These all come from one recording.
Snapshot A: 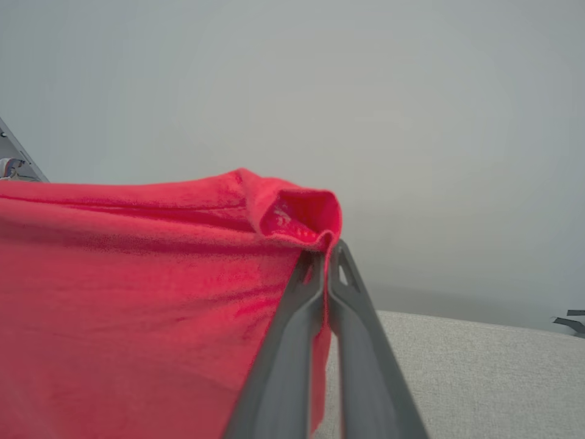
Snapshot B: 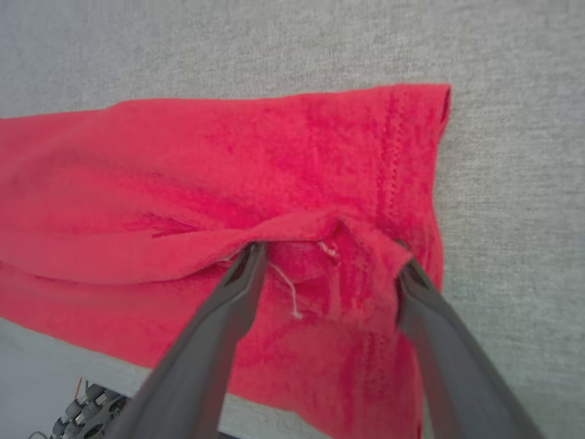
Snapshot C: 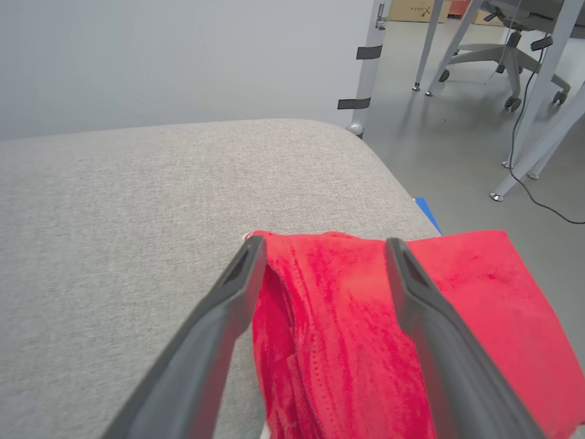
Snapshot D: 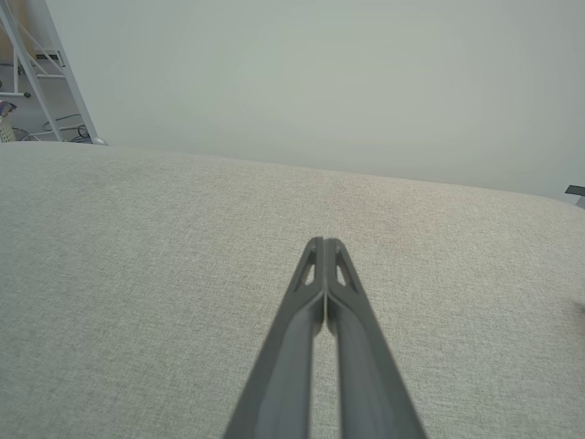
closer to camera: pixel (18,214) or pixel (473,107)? pixel (18,214)
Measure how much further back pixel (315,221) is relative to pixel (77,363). around 4.7 inches
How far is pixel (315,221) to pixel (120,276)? around 7.8 inches
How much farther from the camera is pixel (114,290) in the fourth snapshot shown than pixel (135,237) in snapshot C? 1.9 inches
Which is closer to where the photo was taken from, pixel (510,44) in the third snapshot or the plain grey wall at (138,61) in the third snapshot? the plain grey wall at (138,61) in the third snapshot
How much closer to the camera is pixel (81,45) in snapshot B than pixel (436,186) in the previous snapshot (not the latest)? 30.3 inches
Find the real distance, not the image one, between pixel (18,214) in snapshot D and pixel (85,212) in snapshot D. around 3.1 inches
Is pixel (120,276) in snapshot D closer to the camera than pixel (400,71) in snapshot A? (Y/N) Y
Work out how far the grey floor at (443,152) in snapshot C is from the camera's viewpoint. around 42.7 inches
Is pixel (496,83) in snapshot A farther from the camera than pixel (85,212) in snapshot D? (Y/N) N
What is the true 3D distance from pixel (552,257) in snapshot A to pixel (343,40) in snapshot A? around 18.2 inches
